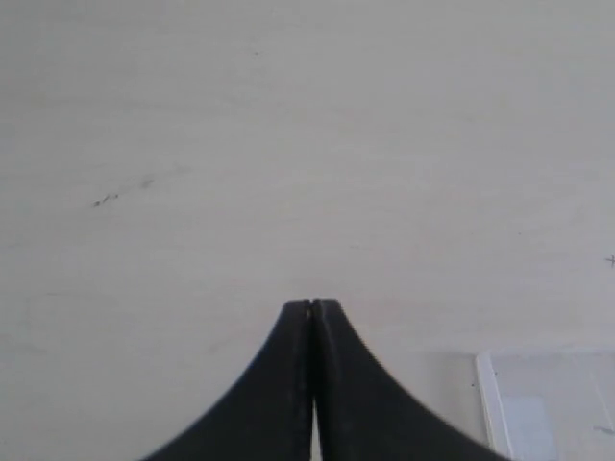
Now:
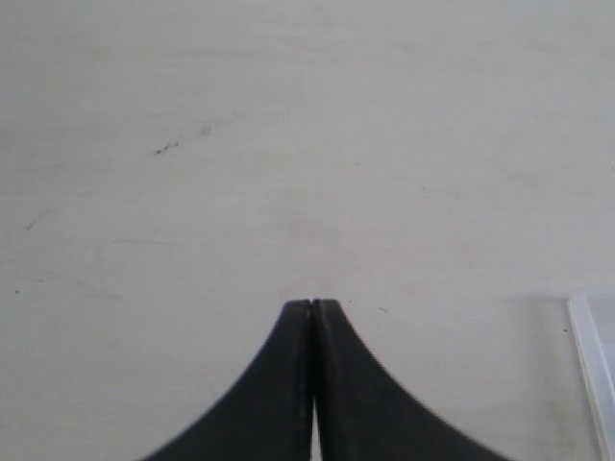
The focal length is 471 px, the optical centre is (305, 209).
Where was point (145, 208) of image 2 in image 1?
[79, 261]
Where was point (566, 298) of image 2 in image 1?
[474, 354]
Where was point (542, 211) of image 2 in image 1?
[456, 272]
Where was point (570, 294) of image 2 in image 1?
[477, 351]
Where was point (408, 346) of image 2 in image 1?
hidden
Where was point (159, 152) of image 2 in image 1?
[96, 204]
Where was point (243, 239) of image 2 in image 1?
[176, 294]
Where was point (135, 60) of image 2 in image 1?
[78, 110]
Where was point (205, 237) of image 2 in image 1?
[138, 292]
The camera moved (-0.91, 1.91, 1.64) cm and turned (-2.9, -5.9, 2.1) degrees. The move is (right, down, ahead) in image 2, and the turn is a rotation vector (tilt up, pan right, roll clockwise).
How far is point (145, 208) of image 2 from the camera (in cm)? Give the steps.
In image 1: (79, 261)
Lens distortion: small
Corrected for the turn = (79, 261) rotated by (2.9, 5.9, -2.1) degrees = (138, 242)
Disparity in y = 242 - 208 = 34 px
Pixels from centre = 242 - 209 = 33 px
Depth = (focal length * move down - pixels from centre * move ahead) / disparity = (471 * 1.91 - 33 * 1.64) / 34 = (899.61 - 54.12) / 34 = 845.49 / 34 = 24.9 cm
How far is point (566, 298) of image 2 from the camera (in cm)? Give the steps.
In image 1: (474, 354)
Lens distortion: small
Corrected for the turn = (474, 354) rotated by (2.9, 5.9, -2.1) degrees = (533, 327)
Disparity in x = 533 - 566 = -33 px
Pixels from centre = 533 - 305 = 228 px
Depth = (focal length * move right - pixels from centre * move ahead) / disparity = (471 * (-0.91) - 228 * 1.64) / (-33) = (-428.61 - 373.92) / (-33) = -802.53 / (-33) = 24.3 cm
